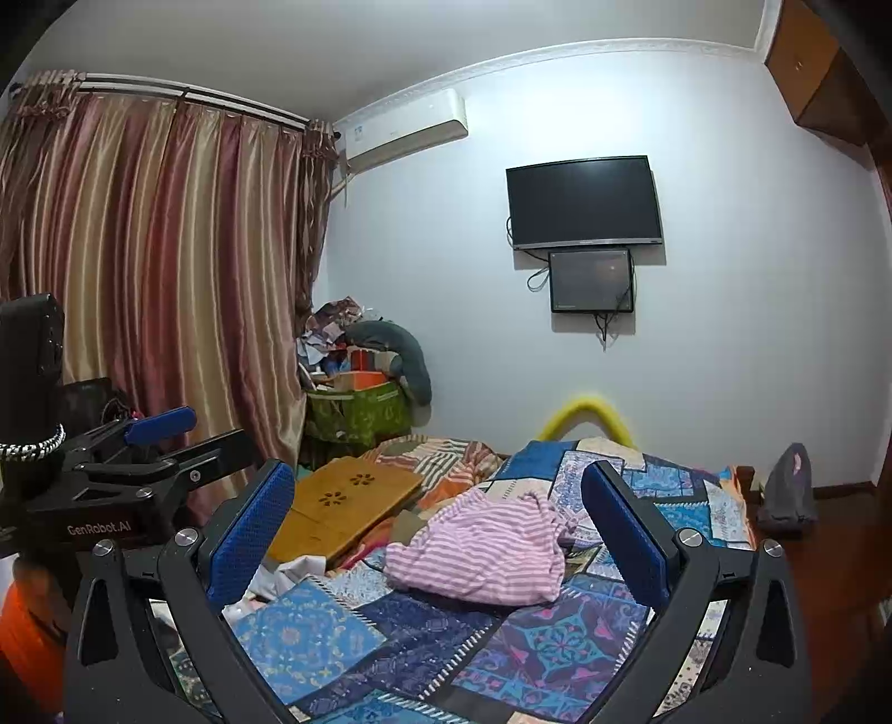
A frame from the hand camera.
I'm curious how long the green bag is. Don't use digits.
six hundred five millimetres
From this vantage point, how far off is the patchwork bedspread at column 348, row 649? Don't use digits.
three hundred forty-one millimetres
